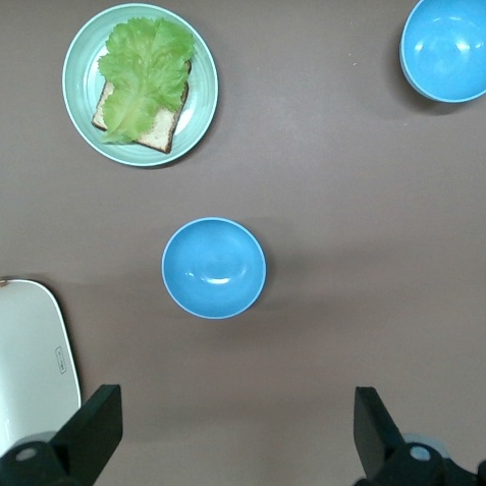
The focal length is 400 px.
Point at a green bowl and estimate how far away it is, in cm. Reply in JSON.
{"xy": [84, 83], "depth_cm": 51.3}
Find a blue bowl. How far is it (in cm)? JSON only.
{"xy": [213, 259], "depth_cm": 54.9}
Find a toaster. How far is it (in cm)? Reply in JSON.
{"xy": [7, 379], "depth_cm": 43.8}
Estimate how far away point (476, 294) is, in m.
0.566
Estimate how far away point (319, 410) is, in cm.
59.8
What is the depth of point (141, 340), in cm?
58.4
